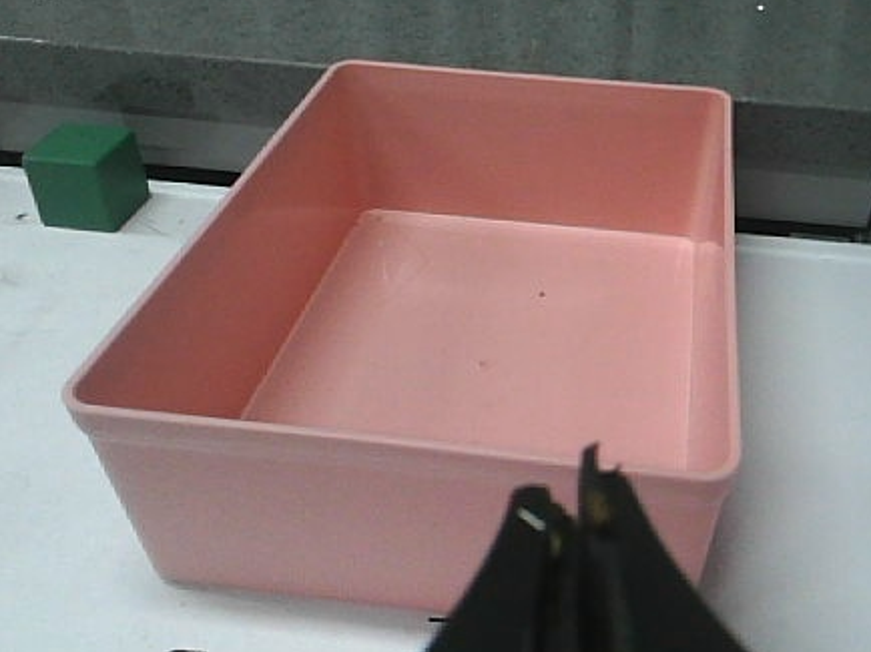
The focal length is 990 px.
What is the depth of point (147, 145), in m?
0.667
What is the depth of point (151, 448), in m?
0.353
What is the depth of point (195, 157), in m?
0.669
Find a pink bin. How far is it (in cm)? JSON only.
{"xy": [466, 275], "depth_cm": 59.0}
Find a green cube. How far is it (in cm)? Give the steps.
Position in the image: (87, 179)
Edge pixels: (86, 125), (86, 227)
Size in pixels = 227 - 125 = 102 px
Real size ≈ 6.5 cm
Distance = focal length · real size / size in pixels = 990 · 6.5 / 102 = 63.1 cm
